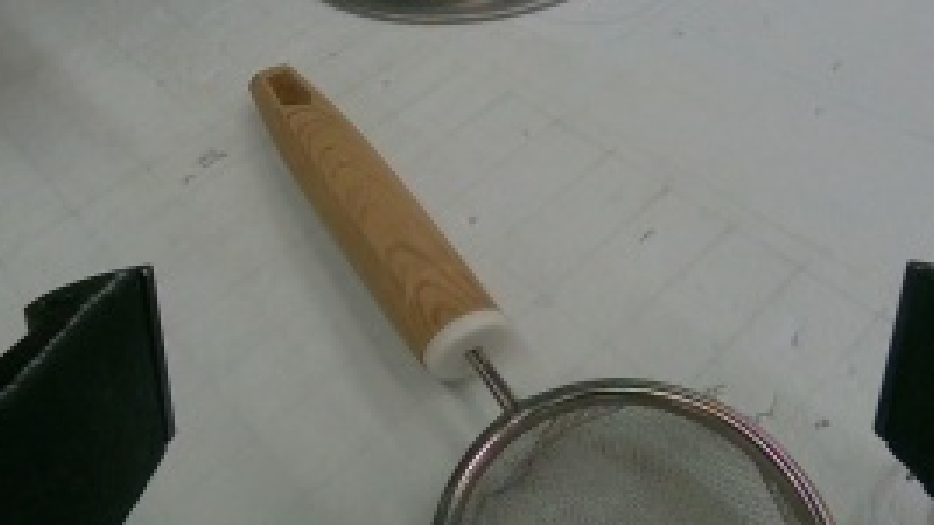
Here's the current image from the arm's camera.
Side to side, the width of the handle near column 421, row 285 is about 20 millimetres.
